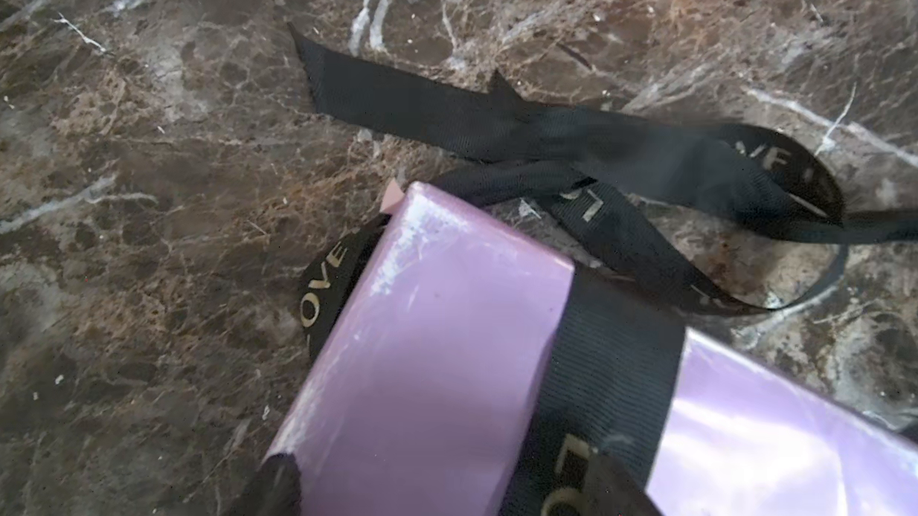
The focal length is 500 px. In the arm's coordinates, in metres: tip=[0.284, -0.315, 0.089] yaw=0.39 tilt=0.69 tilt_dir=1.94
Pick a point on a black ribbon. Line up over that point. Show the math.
Black ribbon: at (504, 125)
Spot straight below the gripper: (438, 477)
Offset right in the picture ~ 0.027 m
Offset up in the picture ~ 0.096 m
Picture right, in the arm's axes = (cos(yaw), sin(yaw)) = (cos(0.39), sin(0.39)) = (0.925, 0.380)
Picture up, in the arm's axes = (-sin(yaw), cos(yaw)) = (-0.380, 0.925)
Move = offset right * picture right + offset up * picture up = 0.027 * (0.925, 0.380) + 0.096 * (-0.380, 0.925) = (-0.012, 0.099) m
New position = tip + move = (0.284, -0.315) + (-0.012, 0.099) = (0.272, -0.216) m
Distance to move = sqrt((-0.012)**2 + 0.099**2) = 0.100 m
Lined up already (within 0.02 m)? 0.100 >= 0.02, so no
